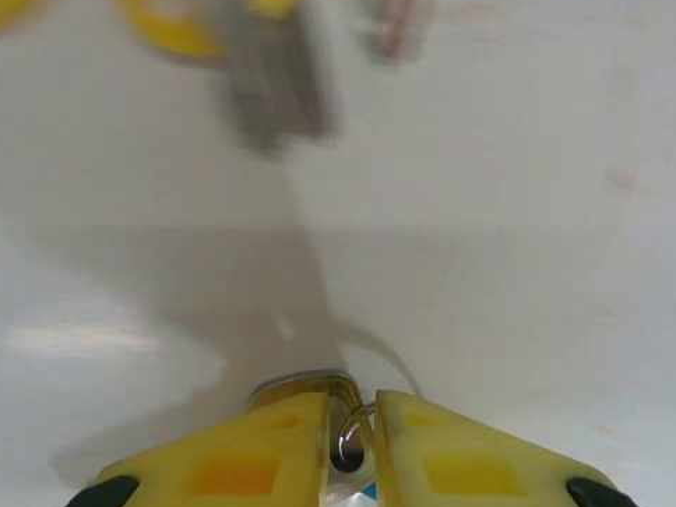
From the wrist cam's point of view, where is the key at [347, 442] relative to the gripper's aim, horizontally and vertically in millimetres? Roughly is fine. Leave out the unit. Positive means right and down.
-1, 2
